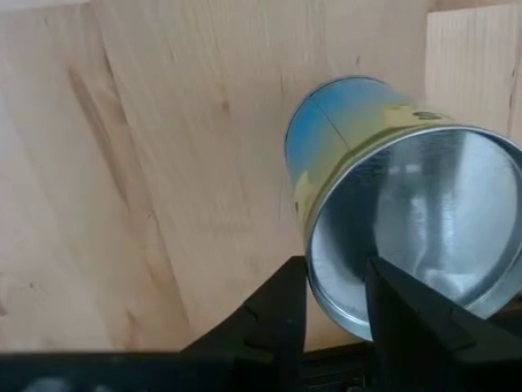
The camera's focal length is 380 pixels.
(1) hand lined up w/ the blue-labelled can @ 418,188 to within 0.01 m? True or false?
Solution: false
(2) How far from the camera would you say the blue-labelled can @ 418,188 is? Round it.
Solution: 0.10 m
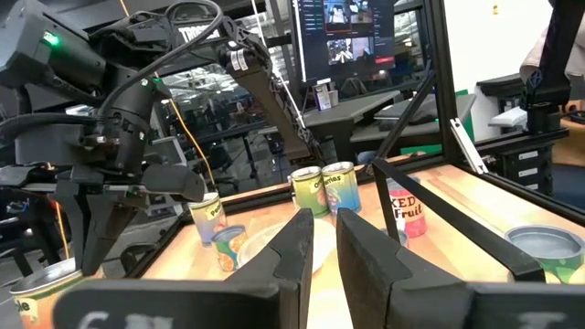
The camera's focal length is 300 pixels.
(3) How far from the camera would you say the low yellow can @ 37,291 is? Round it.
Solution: 0.26 m
